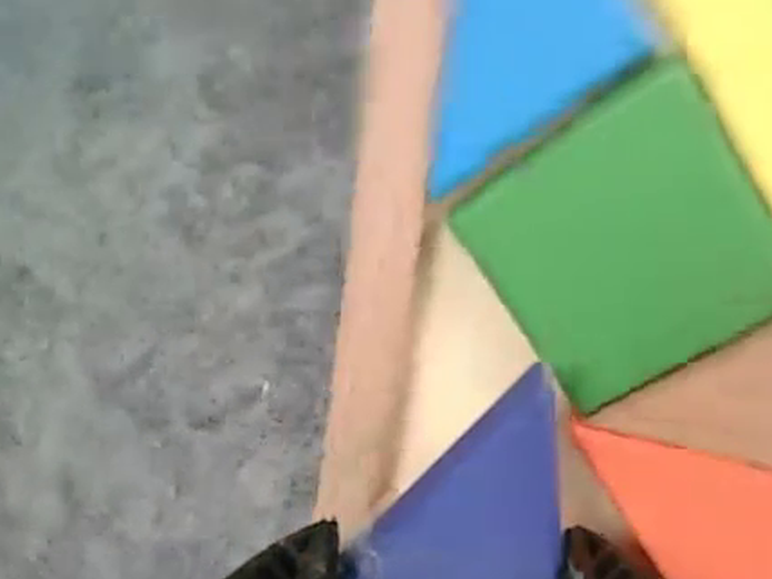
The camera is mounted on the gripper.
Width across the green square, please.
About 3.5 cm.
